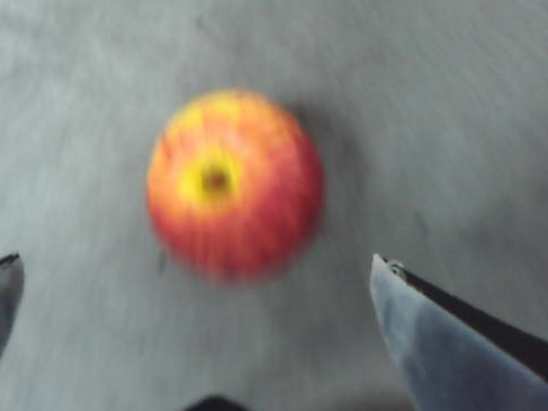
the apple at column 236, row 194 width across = 6.9 cm
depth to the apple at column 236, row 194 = 18.0 cm
